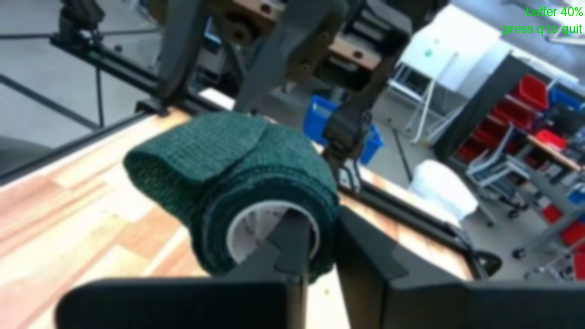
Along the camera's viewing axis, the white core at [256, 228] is 9.2 centimetres out.
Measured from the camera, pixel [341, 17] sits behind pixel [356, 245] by 7.6 centimetres.
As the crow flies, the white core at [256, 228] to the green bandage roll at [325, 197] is 2.4 centimetres.
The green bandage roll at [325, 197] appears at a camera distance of 8.9 centimetres.
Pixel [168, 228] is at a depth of 37.4 centimetres.
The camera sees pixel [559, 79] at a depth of 362.0 centimetres.
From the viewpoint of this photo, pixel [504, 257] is 261.7 centimetres away.
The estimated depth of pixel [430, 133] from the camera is 450.6 centimetres.
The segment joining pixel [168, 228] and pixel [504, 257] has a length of 312.0 centimetres.
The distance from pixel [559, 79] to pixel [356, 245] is 494.8 centimetres.
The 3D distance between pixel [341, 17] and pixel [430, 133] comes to 484.0 centimetres.
